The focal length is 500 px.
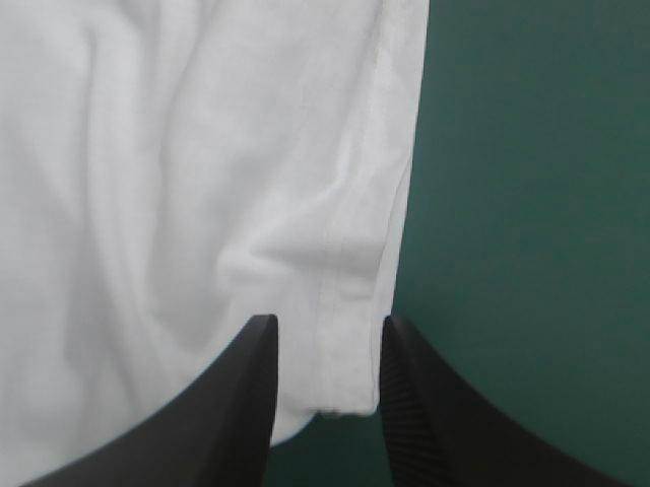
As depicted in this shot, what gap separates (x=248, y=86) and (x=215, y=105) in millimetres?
16

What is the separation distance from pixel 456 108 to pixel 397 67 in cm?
3.0

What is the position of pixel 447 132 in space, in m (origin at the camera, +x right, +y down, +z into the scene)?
(0.052, -0.037, 0.211)

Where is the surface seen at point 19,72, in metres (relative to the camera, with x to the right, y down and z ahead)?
(-0.122, -0.059, 0.203)

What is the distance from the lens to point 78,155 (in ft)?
0.667

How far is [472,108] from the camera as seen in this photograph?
21.2 centimetres

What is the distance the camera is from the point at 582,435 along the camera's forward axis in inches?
7.86

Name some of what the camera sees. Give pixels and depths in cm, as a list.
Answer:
- T-shirt (184,204): 20.1 cm

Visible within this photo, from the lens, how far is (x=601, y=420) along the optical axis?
20.0 cm

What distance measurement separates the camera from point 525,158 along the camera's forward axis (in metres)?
0.210

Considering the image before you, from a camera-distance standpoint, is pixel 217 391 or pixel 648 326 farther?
pixel 648 326

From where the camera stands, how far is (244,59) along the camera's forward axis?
0.680 feet

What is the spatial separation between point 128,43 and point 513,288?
7.40 inches

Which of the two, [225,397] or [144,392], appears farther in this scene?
[144,392]

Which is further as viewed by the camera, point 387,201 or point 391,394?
point 387,201

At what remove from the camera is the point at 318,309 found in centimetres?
20.5

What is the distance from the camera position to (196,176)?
200mm

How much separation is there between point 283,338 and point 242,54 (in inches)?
4.62
